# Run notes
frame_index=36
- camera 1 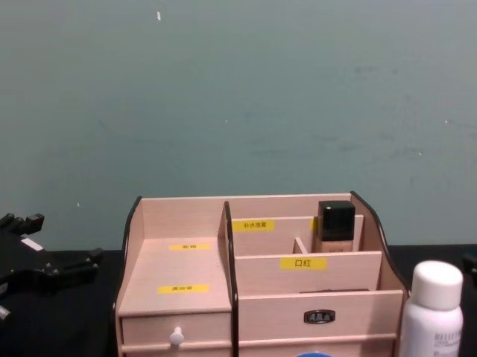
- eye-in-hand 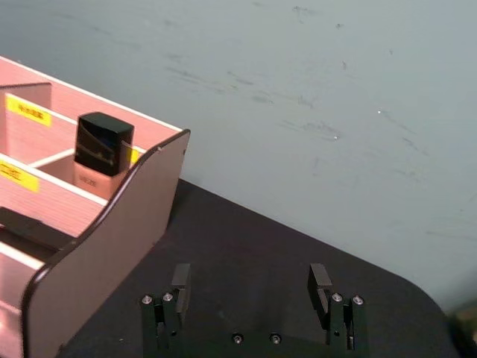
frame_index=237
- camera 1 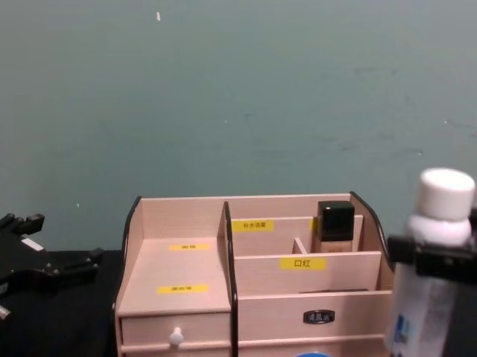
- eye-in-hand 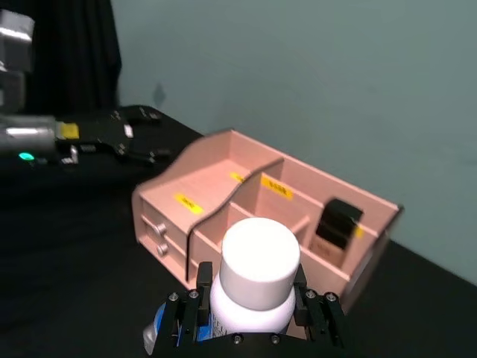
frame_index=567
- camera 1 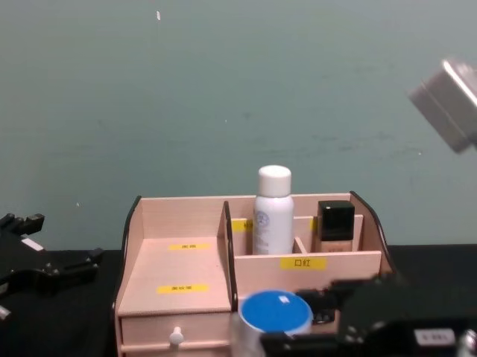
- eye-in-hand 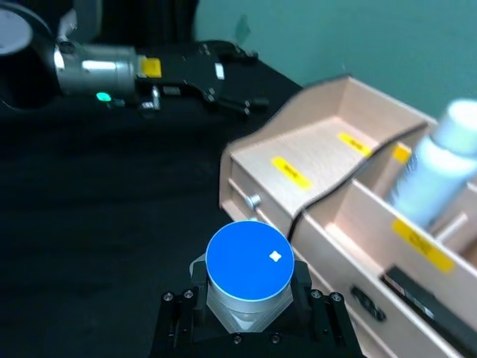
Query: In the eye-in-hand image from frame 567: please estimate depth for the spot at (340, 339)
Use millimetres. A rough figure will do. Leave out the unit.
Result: 118
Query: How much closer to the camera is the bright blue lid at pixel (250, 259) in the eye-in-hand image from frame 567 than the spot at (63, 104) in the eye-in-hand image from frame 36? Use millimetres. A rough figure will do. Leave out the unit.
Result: 166
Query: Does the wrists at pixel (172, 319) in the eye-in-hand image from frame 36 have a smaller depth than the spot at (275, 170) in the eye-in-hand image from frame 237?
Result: yes
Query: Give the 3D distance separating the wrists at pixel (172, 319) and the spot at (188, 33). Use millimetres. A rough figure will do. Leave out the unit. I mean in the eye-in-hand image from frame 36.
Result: 395
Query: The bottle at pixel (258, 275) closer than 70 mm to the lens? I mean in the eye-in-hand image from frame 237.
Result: no
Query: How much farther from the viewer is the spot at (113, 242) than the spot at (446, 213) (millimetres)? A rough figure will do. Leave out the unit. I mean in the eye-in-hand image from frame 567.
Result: 62
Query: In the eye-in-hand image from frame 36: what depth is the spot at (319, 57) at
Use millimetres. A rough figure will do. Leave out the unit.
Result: 377
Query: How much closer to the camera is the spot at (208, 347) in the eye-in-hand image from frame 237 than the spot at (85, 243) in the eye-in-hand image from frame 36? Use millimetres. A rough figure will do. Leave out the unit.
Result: 86
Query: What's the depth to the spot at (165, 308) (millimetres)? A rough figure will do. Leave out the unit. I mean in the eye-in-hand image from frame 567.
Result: 130
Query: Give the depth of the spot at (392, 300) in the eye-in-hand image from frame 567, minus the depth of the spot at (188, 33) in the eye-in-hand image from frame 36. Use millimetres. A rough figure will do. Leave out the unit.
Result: -215
